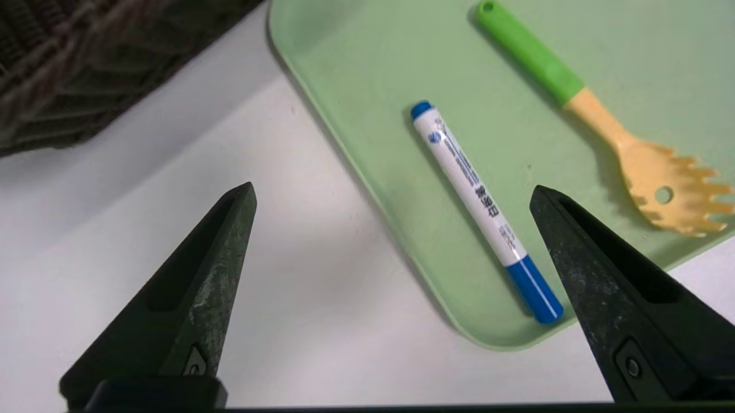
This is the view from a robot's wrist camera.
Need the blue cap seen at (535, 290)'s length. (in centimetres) Around 3.8 centimetres
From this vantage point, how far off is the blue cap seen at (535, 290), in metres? Around 0.205 metres
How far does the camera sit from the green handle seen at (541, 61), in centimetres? Around 20.7 centimetres
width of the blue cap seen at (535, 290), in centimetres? Around 1.6 centimetres
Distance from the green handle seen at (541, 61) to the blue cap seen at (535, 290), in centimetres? Around 12.9 centimetres
